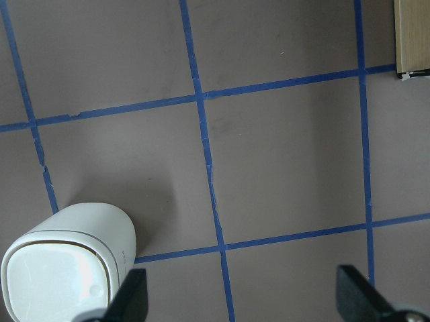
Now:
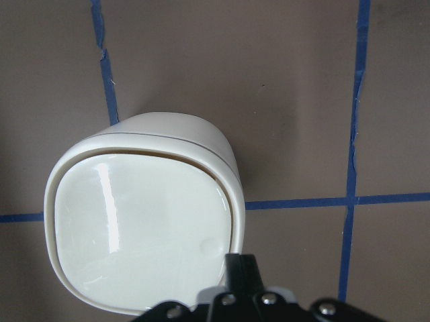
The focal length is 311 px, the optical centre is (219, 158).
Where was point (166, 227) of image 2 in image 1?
[69, 281]
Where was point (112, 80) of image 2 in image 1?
[51, 184]
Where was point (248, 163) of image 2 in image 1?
[147, 229]
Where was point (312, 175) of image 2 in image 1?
[192, 233]
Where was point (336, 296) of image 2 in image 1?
[227, 317]
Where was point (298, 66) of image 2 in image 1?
[169, 166]
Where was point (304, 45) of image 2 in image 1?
[170, 153]
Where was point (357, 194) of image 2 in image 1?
[225, 243]
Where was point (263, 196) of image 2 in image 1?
[162, 250]
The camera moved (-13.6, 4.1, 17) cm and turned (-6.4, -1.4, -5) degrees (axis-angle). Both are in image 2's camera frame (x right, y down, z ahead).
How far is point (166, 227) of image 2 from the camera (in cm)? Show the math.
In image 1: (69, 281)
Lens distortion: small
Without the rotation = (69, 281) rotated by (6.4, 1.4, 5) degrees = (75, 229)
Parallax in x = 75 - 166 = -91 px
Pixels from centre = 75 - 219 = -144 px
Depth = (focal length * move right - pixels from centre * move ahead) / parallax = (311 * (-13.6) - (-144) * 17) / (-91) = (-4229.6 - (-2448)) / (-91) = -1781.6 / (-91) = 19.6 cm
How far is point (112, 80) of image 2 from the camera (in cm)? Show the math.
In image 1: (51, 184)
Lens distortion: small
Without the rotation = (51, 184) rotated by (6.4, 1.4, 5) degrees = (61, 135)
Parallax in y = 135 - 80 = 55 px
Pixels from centre = 135 - 158 = -23 px
Depth = (focal length * move down - pixels from centre * move ahead) / parallax = (311 * 4.1 - (-23) * 17) / 55 = (1275.1 - (-391)) / 55 = 1666.1 / 55 = 30.3 cm
